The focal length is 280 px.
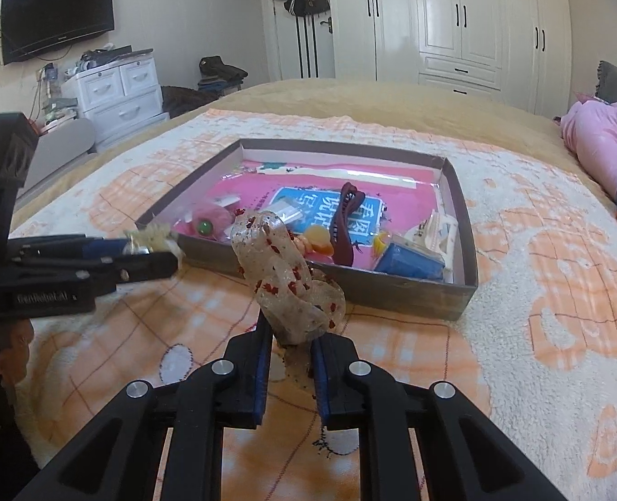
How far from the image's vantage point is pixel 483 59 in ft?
5.384

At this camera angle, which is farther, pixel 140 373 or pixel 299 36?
pixel 299 36

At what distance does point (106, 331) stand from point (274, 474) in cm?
16.8

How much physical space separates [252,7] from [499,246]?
347.2 cm

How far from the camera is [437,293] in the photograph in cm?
17.3

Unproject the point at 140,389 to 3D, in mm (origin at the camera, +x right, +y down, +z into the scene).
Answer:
(-45, 39, 59)

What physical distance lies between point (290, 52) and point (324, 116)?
2.914 m

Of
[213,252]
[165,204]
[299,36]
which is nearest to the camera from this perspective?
[213,252]

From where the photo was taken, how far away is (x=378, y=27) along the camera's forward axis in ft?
6.038

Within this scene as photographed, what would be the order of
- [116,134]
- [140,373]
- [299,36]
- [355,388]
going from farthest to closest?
[299,36] > [116,134] > [140,373] > [355,388]

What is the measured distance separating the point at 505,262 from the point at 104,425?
0.299m

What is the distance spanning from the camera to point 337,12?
6.098ft

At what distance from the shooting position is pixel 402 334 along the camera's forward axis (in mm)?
182

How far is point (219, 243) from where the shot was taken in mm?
206

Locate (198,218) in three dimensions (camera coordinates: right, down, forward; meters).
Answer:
(-0.104, -0.030, 0.250)

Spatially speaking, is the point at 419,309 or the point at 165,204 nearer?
the point at 419,309

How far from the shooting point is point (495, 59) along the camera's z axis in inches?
62.51

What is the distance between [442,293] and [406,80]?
2606 mm

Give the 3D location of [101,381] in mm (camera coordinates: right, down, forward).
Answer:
(-145, 96, 141)

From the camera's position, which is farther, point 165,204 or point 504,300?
point 165,204

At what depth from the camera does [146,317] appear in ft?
0.621

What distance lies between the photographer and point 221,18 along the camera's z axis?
1.897 meters

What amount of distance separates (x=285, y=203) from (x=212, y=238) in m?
0.080
